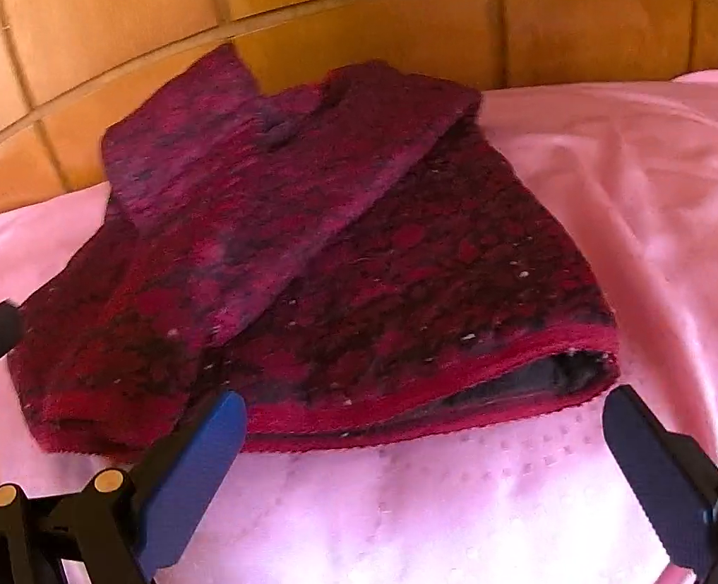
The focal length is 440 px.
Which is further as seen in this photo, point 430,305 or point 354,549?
point 430,305

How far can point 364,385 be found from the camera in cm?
20.3

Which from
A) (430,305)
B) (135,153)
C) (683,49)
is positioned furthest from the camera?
(683,49)

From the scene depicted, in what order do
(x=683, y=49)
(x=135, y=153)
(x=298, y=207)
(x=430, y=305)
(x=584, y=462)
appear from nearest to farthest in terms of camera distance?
(x=584, y=462) → (x=430, y=305) → (x=298, y=207) → (x=135, y=153) → (x=683, y=49)

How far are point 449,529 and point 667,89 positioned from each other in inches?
26.00

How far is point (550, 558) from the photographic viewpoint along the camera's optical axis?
15.8 centimetres

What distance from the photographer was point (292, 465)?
210 millimetres

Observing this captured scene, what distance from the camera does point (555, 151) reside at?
1.211 feet

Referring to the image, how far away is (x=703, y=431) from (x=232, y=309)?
0.834ft

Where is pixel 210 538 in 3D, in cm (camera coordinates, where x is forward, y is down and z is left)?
(19.1, 12.6, 8.1)

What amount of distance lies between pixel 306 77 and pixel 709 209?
1.828ft

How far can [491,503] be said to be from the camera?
6.99 inches

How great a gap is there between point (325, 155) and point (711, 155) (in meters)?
0.42

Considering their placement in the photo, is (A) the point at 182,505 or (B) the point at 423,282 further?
(B) the point at 423,282

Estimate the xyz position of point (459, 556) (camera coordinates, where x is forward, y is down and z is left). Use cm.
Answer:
(16.8, 12.0, -4.1)

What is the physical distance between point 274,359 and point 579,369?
155 mm

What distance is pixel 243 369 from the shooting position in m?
0.21

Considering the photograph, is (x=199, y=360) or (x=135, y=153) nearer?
(x=199, y=360)

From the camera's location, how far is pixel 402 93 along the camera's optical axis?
1.486 feet

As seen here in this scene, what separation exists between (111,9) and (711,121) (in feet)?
2.84

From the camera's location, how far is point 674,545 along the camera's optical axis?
2.39 inches

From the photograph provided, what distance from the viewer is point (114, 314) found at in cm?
20.2

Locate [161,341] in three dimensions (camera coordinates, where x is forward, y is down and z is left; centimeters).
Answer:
(19.0, 2.3, 9.3)
